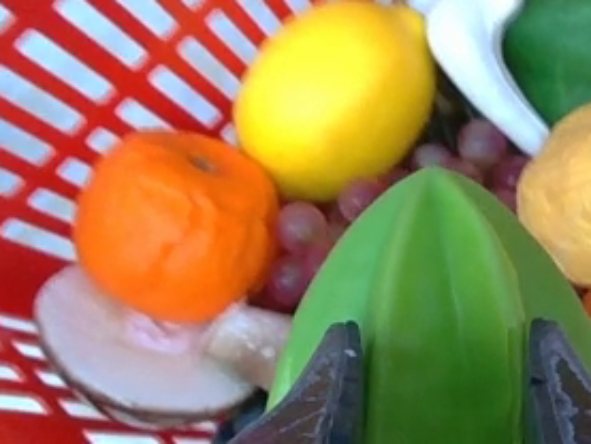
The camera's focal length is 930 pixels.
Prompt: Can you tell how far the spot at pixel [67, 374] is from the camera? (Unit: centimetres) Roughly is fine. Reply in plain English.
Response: The depth of the spot at pixel [67, 374] is 32cm.

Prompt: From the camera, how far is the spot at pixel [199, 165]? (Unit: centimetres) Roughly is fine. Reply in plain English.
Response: In camera coordinates, the spot at pixel [199, 165] has a depth of 33cm.

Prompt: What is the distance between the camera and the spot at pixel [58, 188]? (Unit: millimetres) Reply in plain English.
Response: The distance from the camera to the spot at pixel [58, 188] is 354mm.

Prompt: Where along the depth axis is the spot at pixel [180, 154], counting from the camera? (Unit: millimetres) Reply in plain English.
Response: Along the camera's viewing axis, the spot at pixel [180, 154] is 328mm out.

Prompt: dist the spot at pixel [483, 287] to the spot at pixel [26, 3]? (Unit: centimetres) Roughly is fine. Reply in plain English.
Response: The 3D distance between the spot at pixel [483, 287] and the spot at pixel [26, 3] comes to 21cm.

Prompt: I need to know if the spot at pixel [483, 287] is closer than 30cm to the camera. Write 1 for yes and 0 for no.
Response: 1

